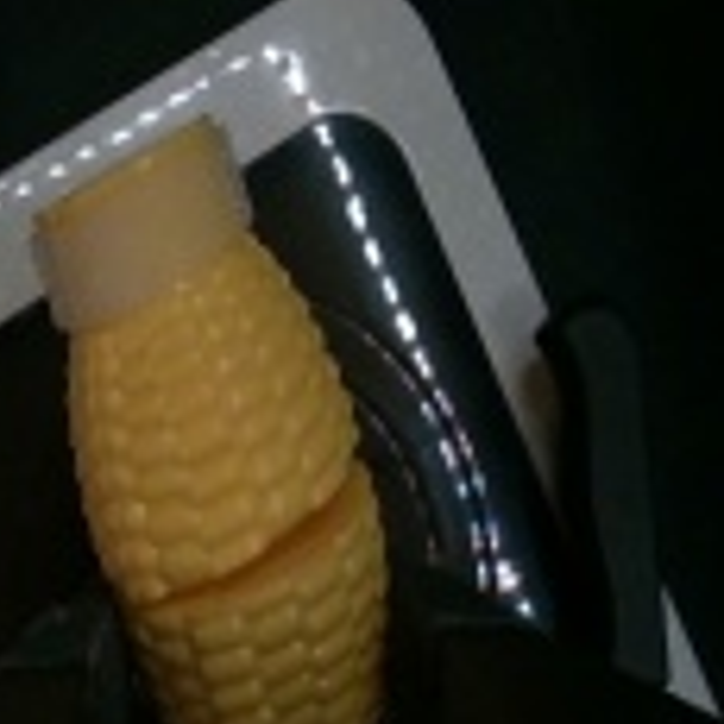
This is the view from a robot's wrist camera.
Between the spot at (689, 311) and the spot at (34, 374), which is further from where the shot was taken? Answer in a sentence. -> It would be the spot at (689, 311).
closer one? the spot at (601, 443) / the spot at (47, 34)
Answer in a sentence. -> The closer one is the spot at (601, 443).
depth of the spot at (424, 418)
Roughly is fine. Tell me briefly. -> About 19 centimeters.
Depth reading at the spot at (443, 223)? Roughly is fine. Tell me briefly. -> Estimated at 20 centimeters.
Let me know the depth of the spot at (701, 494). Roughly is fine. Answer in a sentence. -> The camera is 22 centimeters from the spot at (701, 494).
